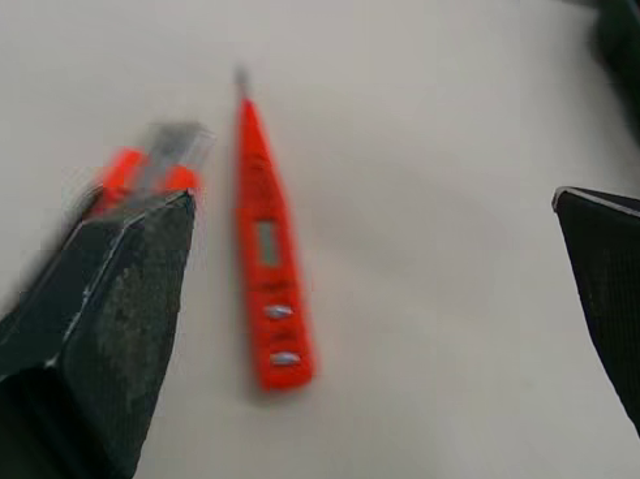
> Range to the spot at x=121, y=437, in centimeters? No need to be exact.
7 centimeters.
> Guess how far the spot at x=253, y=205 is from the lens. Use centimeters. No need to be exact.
21 centimeters.
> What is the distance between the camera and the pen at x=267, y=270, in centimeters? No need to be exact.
19 centimeters.
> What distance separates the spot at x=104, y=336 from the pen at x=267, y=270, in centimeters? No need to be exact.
13 centimeters.
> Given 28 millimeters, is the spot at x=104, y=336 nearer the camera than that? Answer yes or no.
No.
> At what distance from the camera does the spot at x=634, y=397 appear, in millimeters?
73 millimeters.
